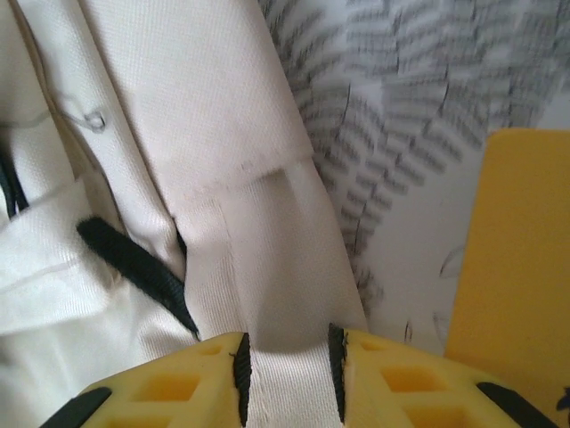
> Is point column 550, row 22 nearer the camera than point column 117, row 283 is? Return a boolean.
true
> Estimate, in the real 3D scene, the distance from point column 508, row 193 to the beige strap at column 280, row 268. Answer in cm. Write numbers in words.
five centimetres
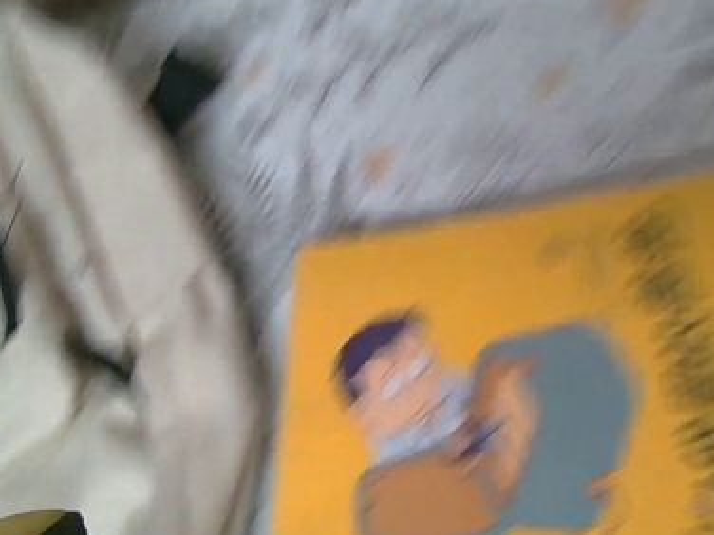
> Is the backpack at column 80, row 258 nearer the camera than point column 566, row 110 is? Return a boolean.
false
> Estimate, in the real 3D scene, the distance from the backpack at column 80, row 258 to point column 513, row 217. Answer in cm. Write numbers in words.
nineteen centimetres
